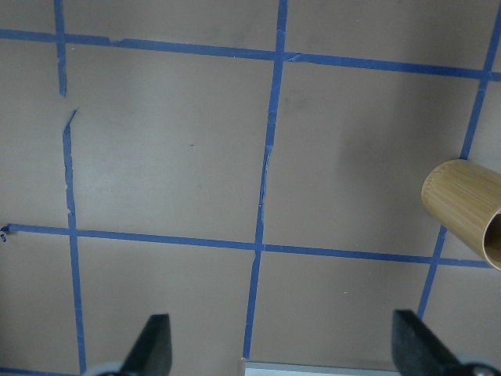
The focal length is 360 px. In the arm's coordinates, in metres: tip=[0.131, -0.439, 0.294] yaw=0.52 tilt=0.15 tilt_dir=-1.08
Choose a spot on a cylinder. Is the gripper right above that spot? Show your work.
Cylinder: pixel (462, 191)
Where the gripper would land: (263, 174)
Offset right in the image: about 0.210 m
Offset up in the image: about -0.010 m
Image right, in the arm's axes = (cos(yaw), sin(yaw)) = (cos(0.52), sin(0.52)) = (0.868, 0.497)
Image up, in the arm's axes = (-sin(yaw), cos(yaw)) = (-0.497, 0.868)
Move = offset right * image right + offset up * image up = 0.210 * (0.868, 0.497) + (-0.010) * (-0.497, 0.868) = (0.187, 0.096) m
Target = tip + move = (0.131, -0.439) + (0.187, 0.096) = (0.318, -0.343) m
Distance to move = sqrt(0.187^2 + 0.096^2) = 0.210 m
Lined up (within 0.02 m)? 0.210 >= 0.02, so no
